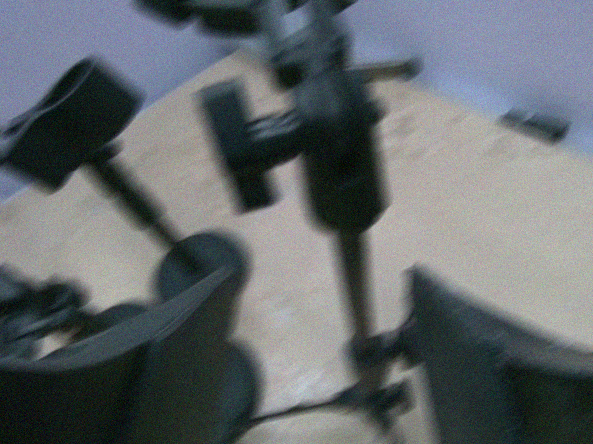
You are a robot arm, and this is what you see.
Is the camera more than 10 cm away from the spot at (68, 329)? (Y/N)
Y
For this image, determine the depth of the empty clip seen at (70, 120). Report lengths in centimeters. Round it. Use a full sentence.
Relative to the camera, the empty clip seen at (70, 120) sits at a depth of 28 cm.
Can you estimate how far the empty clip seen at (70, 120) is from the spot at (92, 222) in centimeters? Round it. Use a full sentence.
The direct distance between the spot at (92, 222) and the empty clip seen at (70, 120) works out to 32 cm.
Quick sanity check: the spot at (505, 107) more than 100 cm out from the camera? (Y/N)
N
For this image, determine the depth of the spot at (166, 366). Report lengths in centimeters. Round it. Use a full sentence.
The z-distance from the camera to the spot at (166, 366) is 8 cm.
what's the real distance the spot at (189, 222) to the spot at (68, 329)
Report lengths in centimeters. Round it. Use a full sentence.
As the crow flies, the spot at (189, 222) to the spot at (68, 329) is 29 cm.
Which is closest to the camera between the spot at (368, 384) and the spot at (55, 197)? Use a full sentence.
Of the spot at (55, 197) and the spot at (368, 384), the one nearer the lens is the spot at (368, 384).
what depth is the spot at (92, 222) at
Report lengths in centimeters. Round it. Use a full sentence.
The distance from the camera to the spot at (92, 222) is 57 cm.
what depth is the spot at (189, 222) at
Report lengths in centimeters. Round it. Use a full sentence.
The spot at (189, 222) is at a depth of 52 cm.
